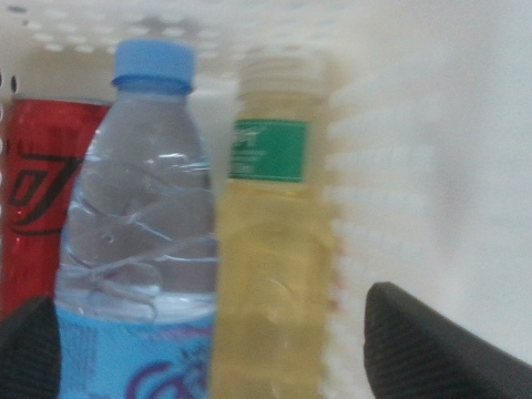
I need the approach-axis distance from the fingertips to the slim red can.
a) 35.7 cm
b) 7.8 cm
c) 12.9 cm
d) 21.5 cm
c) 12.9 cm
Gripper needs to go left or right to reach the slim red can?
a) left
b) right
a) left
